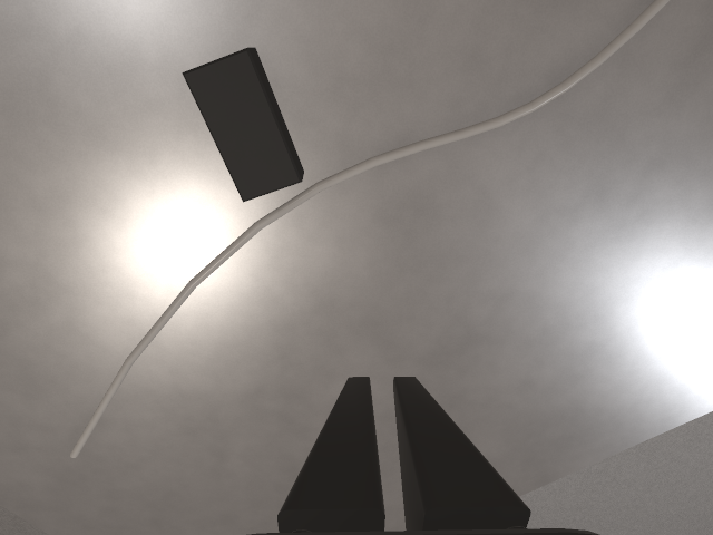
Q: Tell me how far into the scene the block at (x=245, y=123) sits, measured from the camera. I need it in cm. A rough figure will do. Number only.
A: 20
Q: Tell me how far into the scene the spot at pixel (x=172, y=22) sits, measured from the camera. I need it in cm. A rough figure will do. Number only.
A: 20
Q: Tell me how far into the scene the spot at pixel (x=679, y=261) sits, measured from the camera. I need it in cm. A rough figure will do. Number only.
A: 27
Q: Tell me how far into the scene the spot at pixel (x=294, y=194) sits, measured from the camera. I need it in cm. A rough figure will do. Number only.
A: 24
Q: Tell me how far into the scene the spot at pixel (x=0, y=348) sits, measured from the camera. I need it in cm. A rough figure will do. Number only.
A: 28
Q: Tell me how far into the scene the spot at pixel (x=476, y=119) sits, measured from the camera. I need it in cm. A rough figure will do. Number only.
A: 23
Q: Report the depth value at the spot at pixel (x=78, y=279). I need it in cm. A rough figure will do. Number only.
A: 26
